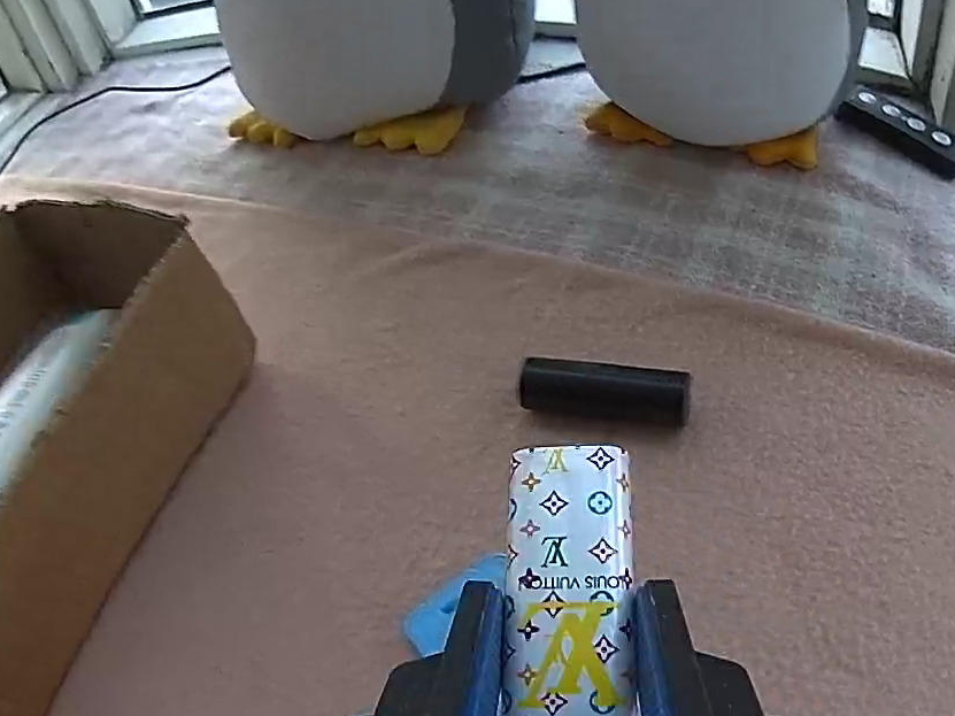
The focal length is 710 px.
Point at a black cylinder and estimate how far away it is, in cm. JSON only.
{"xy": [553, 385], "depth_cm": 21.3}
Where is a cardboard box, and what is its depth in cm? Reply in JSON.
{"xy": [163, 391], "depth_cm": 20.6}
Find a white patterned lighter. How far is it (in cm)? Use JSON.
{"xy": [565, 676], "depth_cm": 10.6}
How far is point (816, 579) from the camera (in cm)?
18.2
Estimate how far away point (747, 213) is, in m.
0.269
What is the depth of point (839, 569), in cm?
18.3
